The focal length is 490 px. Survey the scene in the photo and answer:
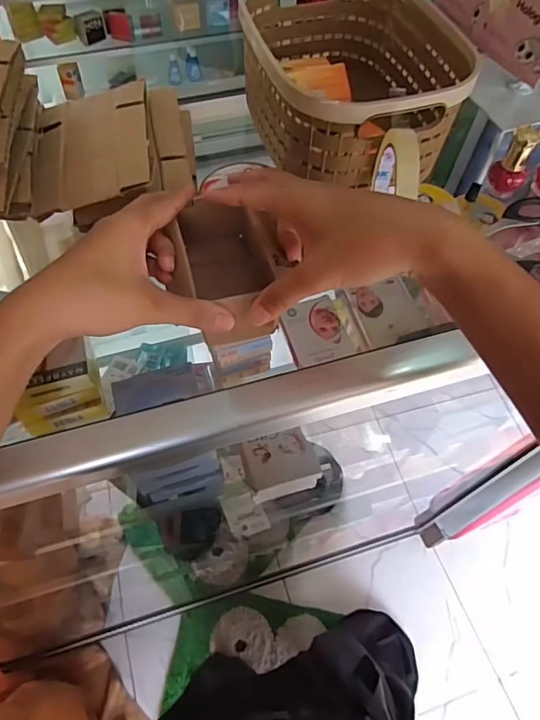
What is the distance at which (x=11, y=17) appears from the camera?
150.8cm

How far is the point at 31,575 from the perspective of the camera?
37.62 inches

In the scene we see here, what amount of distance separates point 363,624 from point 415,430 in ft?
1.636

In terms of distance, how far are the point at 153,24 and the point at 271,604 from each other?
5.648ft

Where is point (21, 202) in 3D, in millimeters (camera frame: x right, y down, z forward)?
(-197, -125, 374)

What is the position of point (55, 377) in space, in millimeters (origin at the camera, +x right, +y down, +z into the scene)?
(-214, 16, 482)

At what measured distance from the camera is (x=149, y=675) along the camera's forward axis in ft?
3.626

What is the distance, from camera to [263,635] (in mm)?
1137

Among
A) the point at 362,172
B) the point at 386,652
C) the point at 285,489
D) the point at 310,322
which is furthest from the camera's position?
the point at 386,652

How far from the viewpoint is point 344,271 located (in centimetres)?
26.7

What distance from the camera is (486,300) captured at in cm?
25.1

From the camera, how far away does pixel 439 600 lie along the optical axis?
1222 mm

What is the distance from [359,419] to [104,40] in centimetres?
145.6

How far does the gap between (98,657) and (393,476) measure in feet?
2.698

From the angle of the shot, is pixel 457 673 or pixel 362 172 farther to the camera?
pixel 457 673

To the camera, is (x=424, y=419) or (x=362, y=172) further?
(x=424, y=419)

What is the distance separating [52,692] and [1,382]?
103.8 centimetres

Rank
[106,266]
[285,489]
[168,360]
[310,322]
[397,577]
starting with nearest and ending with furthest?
1. [106,266]
2. [285,489]
3. [310,322]
4. [168,360]
5. [397,577]

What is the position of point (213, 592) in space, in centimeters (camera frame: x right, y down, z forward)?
(-13.1, 52.7, 115.1)

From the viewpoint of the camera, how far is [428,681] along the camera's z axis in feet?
3.762

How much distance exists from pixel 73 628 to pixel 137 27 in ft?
5.656

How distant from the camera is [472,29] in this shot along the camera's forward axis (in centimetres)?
40.2

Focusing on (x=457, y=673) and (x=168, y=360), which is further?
(x=457, y=673)
